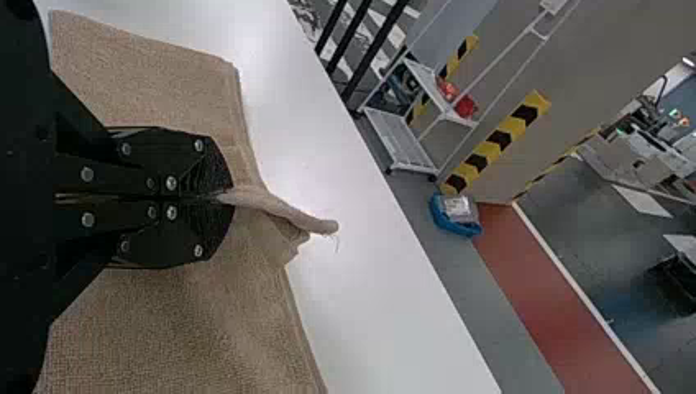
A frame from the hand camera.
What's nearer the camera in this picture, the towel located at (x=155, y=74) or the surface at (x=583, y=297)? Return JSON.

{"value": "towel located at (x=155, y=74)"}

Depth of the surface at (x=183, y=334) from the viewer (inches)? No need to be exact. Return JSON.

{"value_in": 9}

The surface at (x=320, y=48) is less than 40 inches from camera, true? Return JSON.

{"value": false}

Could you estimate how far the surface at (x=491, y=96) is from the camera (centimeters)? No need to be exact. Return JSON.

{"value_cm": 207}

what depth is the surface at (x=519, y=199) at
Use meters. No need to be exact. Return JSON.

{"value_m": 2.99}

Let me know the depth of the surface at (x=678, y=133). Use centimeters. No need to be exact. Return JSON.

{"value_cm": 799}

